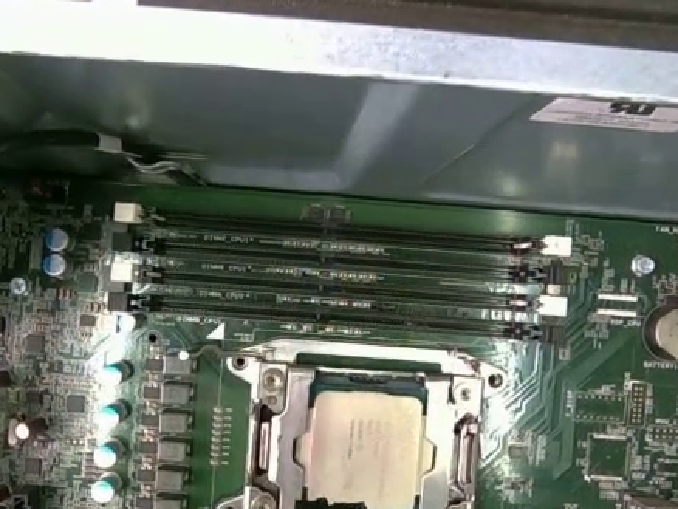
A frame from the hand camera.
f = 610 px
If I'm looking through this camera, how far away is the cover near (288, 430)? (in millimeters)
It's 212 mm away.
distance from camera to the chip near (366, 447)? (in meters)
It's 0.214 m away.
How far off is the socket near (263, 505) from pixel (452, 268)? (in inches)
Looks like 4.3 in.
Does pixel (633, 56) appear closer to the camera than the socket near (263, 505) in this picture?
Yep
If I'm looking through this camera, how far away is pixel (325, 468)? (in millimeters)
Pixel (325, 468) sits about 213 mm away.
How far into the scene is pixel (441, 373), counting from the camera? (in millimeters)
Roughly 221 mm from the viewpoint.
